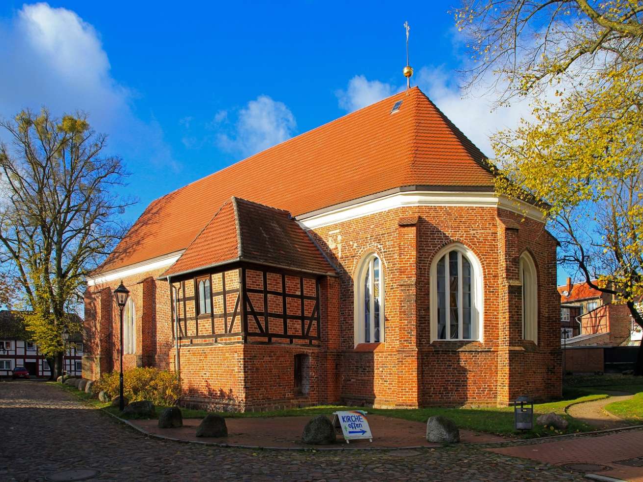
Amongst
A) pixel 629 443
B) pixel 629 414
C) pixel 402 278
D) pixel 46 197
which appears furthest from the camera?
pixel 46 197

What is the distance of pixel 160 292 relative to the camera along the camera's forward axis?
2444 cm

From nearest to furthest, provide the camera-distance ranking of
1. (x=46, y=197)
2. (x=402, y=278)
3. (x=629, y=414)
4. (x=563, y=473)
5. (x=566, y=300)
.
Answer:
(x=563, y=473) < (x=629, y=414) < (x=402, y=278) < (x=46, y=197) < (x=566, y=300)

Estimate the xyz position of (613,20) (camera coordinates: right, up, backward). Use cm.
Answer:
(605, 456, -1228)

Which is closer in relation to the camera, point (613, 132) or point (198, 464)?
point (198, 464)

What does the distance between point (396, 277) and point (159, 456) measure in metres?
8.86

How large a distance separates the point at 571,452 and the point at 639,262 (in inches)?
654

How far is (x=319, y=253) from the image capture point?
19.1 m

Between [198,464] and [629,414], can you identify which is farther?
[629,414]

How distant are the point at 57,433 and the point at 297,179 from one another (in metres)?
12.6

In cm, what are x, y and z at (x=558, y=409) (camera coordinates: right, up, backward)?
(598, -427, -1504)

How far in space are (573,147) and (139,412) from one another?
11367 mm

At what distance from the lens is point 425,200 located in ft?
55.4

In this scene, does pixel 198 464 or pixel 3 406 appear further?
pixel 3 406

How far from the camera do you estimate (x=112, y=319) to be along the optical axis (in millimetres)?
29019

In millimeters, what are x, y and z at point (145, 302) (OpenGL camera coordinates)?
(-7130, -2508, -24616)

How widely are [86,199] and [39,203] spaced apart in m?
2.45

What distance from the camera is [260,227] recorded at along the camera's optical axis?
18.0 metres

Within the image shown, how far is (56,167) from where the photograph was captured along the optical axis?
34.8 meters

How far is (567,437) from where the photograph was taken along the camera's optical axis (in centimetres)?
1116

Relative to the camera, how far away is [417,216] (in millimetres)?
16810

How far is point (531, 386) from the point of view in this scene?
16774mm

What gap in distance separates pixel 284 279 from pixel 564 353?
964 inches
